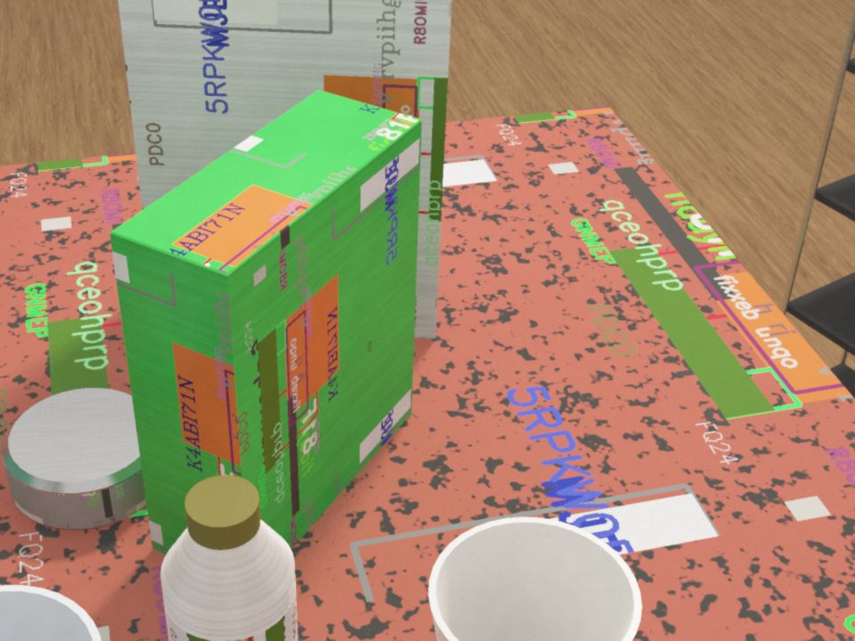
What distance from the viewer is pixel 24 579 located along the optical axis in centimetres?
64.8

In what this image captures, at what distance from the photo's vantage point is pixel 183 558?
1.708 ft

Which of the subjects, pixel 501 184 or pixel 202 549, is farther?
pixel 501 184

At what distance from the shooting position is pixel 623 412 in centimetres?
77.1

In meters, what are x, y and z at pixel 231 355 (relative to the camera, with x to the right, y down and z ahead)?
(-0.086, 0.015, 0.553)

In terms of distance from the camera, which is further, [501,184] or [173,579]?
[501,184]

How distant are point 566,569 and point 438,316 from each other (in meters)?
0.291

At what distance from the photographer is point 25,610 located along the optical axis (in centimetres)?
51.4

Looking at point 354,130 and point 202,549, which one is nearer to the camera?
point 202,549

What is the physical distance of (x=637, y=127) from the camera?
9.705 ft

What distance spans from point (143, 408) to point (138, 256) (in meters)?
0.090

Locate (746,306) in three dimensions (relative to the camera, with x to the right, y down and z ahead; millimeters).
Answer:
(218, -9, 865)

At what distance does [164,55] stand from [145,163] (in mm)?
72

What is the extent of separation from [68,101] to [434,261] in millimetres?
2389

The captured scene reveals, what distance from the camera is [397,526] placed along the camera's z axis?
0.687 m

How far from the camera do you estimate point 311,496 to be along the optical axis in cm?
67.1

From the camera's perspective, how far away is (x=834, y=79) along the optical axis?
320.6cm
